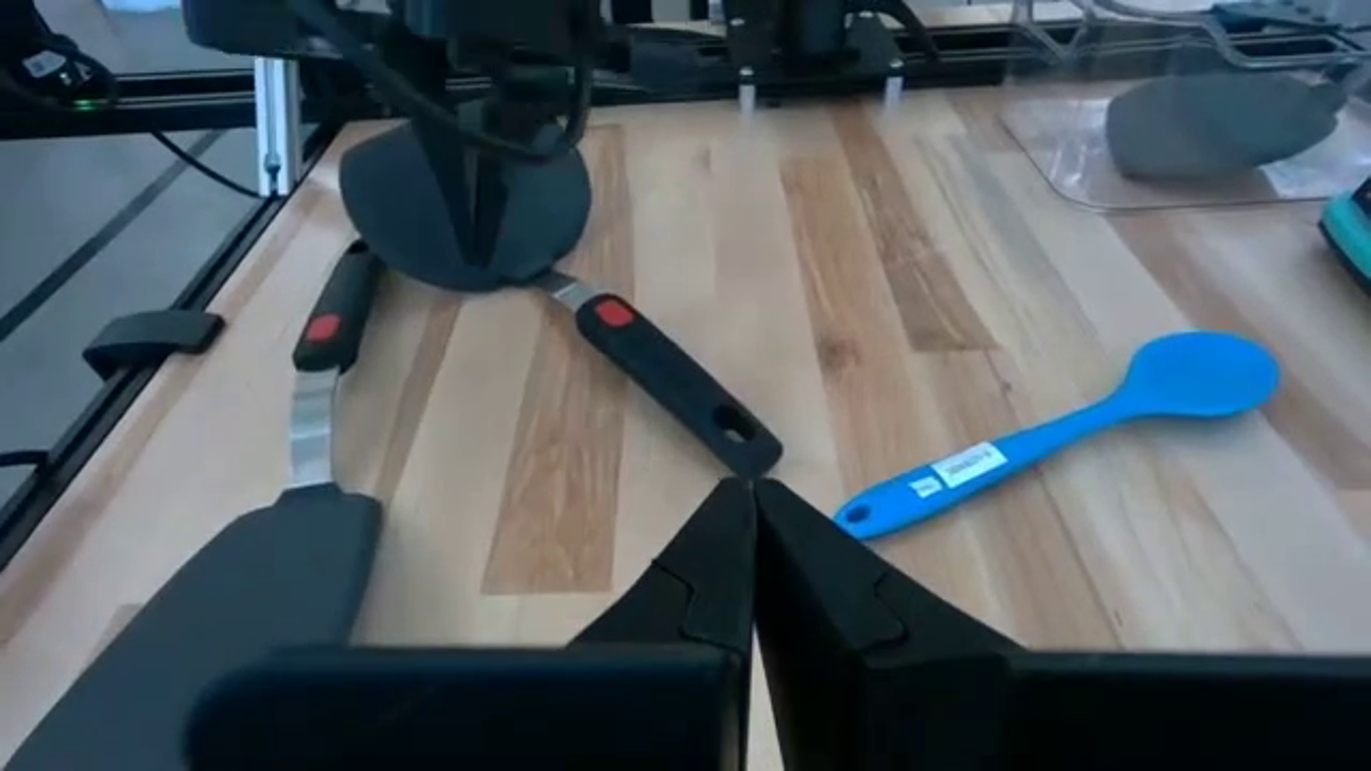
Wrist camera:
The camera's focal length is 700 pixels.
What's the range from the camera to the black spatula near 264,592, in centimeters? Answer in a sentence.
The range from the camera to the black spatula near 264,592 is 22.3 centimeters.

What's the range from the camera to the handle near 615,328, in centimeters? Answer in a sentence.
The range from the camera to the handle near 615,328 is 30.6 centimeters.

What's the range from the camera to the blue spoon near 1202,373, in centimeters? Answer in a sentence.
The range from the camera to the blue spoon near 1202,373 is 28.2 centimeters.

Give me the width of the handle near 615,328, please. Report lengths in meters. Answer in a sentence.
The handle near 615,328 is roughly 0.024 meters across.

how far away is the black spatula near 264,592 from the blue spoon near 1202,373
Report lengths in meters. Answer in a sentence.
The actual distance between the blue spoon near 1202,373 and the black spatula near 264,592 is close to 0.359 meters.

